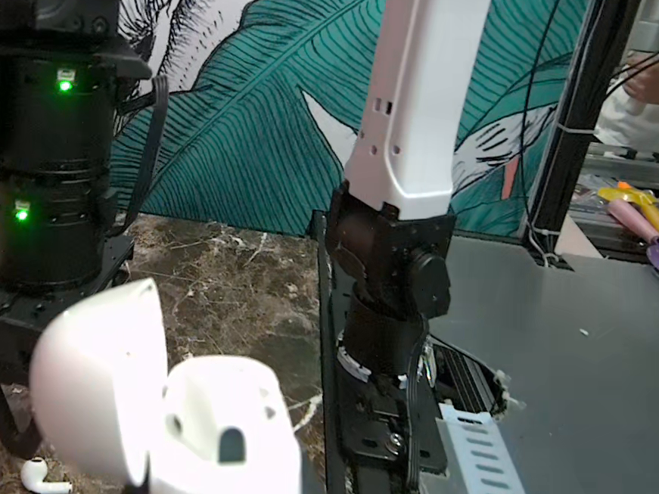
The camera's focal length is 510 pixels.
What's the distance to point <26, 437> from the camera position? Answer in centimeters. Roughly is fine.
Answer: 26
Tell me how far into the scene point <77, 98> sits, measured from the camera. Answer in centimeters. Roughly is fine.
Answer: 19
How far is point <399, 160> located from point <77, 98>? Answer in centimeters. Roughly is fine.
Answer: 22
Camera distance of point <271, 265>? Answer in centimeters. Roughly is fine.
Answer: 59
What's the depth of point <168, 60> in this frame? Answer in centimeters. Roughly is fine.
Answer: 64
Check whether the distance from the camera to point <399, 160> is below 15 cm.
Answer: no
